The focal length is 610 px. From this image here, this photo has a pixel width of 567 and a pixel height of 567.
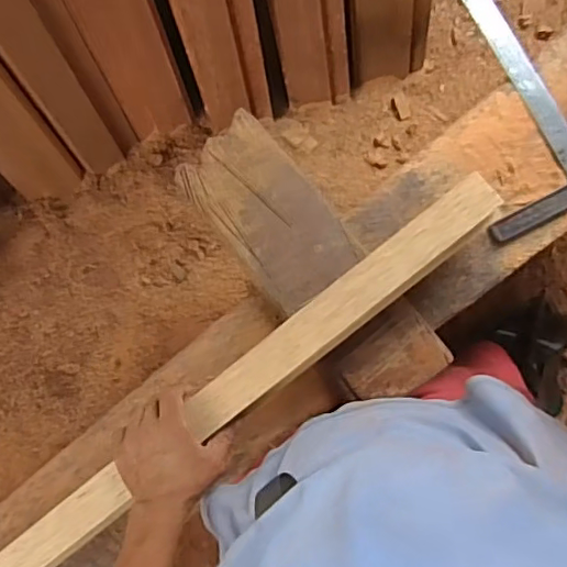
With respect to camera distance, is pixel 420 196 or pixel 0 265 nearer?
pixel 420 196

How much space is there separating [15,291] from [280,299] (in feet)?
1.641

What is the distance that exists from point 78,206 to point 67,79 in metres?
0.248

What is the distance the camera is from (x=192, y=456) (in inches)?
23.97

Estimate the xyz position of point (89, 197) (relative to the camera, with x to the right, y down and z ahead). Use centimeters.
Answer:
(-33.3, -14.5, 102.9)

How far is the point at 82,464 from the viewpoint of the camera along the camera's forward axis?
0.764 meters

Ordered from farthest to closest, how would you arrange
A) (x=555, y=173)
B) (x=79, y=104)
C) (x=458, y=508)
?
1. (x=79, y=104)
2. (x=555, y=173)
3. (x=458, y=508)

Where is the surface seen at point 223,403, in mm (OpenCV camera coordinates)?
(-66, 129, 644)

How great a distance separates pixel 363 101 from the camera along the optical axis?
1083 mm

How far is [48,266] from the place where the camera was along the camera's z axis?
100.3 centimetres

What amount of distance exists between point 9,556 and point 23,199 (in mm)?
584

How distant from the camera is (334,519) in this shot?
1.246 feet

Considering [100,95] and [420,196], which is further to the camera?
[100,95]

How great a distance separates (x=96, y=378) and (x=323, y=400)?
17.19 inches

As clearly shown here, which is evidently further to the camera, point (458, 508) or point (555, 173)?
point (555, 173)

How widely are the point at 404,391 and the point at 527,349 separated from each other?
48.4 cm

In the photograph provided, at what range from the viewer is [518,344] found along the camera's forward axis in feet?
3.692

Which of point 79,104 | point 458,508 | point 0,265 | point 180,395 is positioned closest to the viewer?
point 458,508

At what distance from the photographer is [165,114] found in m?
0.991

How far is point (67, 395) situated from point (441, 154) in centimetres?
67.0

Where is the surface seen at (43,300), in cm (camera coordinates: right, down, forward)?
(-39.7, 2.9, 98.1)

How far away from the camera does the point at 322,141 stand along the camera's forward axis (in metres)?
1.040

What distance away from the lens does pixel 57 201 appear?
1.017 metres
